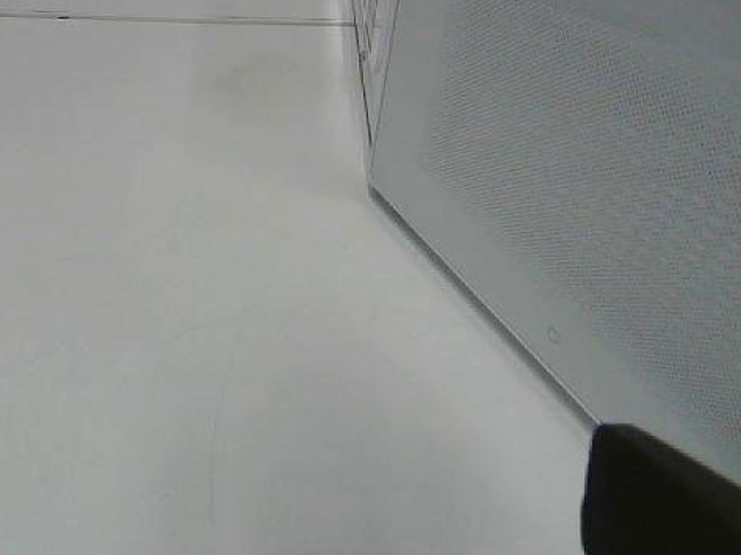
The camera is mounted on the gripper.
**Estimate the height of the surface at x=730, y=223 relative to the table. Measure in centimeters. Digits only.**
15.7

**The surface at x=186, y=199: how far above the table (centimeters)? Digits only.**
0.0

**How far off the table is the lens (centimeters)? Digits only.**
36.2

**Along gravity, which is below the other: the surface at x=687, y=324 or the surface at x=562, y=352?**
surface at x=562, y=352

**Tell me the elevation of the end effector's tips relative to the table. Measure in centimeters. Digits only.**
25.2

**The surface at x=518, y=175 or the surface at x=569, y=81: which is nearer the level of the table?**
surface at x=518, y=175

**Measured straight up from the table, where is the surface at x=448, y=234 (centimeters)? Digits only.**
2.5

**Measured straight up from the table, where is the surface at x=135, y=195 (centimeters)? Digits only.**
0.0

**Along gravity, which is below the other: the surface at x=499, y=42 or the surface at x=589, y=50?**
surface at x=499, y=42

